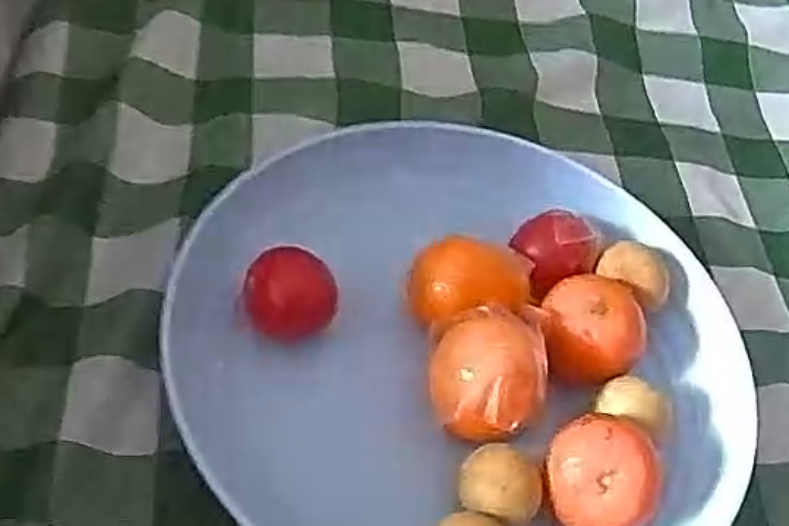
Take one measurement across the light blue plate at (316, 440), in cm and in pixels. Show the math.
Real size ~ 18.9 cm
Edges: (183, 244), (732, 519)
Apparent size = sqrt((732 - 183)**2 + (519 - 244)**2) = 614 px
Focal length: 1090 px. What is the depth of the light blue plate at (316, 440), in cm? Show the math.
Depth = focal length * real size / apparent size = 1090 * 18.9 / 614 = 33.6 cm
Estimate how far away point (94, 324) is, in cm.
34.2
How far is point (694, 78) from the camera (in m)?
0.449
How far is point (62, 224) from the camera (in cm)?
36.4
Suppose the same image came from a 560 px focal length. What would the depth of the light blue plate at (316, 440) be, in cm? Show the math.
Depth = focal length * real size / apparent size = 560 * 18.9 / 614 = 17.2 cm
